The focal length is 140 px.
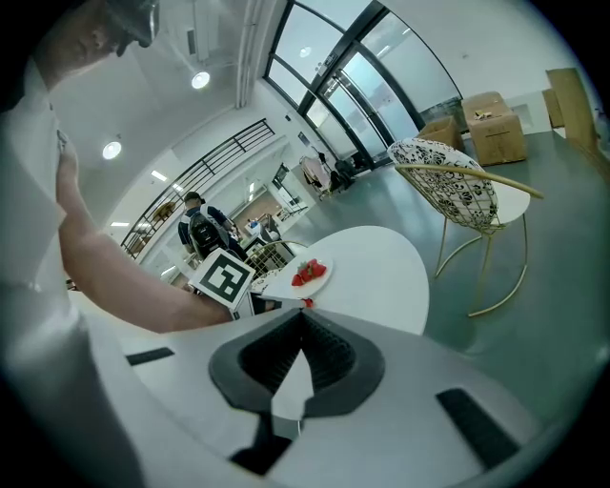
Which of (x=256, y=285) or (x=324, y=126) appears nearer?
(x=256, y=285)

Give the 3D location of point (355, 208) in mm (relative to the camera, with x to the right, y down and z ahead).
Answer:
(935, -580, 2533)

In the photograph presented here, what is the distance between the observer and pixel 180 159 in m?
3.506

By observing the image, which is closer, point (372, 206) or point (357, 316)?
point (357, 316)

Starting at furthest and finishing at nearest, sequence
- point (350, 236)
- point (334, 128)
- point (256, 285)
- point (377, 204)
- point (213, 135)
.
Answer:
point (213, 135) → point (334, 128) → point (377, 204) → point (256, 285) → point (350, 236)

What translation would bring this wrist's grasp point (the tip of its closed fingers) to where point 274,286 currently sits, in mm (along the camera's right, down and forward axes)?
(-100, 113, 384)

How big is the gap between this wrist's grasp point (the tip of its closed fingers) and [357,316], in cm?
15.1

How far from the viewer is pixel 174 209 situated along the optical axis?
369.6 cm

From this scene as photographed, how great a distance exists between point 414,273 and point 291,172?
5.464 meters

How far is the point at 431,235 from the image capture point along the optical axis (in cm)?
92.3

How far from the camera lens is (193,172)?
3.717 meters

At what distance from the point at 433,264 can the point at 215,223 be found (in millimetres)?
1785

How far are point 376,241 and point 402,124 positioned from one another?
11.016 feet

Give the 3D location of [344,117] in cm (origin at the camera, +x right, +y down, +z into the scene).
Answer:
(97.7, -295.8, 280.1)

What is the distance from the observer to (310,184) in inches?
190.63

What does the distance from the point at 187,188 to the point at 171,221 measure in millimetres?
1231

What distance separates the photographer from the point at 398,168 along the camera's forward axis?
16.34 inches

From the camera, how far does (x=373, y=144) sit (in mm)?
2859

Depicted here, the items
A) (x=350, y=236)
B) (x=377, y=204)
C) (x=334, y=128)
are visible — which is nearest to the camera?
(x=350, y=236)

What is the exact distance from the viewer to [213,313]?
0.571 ft

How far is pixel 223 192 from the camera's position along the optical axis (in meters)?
4.366

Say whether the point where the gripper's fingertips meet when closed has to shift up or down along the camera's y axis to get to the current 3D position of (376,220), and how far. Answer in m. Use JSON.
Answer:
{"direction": "up", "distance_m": 0.302}

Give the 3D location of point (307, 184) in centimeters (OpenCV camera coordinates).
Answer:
(11.6, -201.8, 504.7)

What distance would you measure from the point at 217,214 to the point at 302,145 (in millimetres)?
4035

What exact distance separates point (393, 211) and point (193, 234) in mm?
2181

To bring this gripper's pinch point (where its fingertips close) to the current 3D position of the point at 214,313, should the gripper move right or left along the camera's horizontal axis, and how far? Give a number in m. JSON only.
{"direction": "left", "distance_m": 0.122}

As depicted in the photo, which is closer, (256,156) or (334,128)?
(334,128)
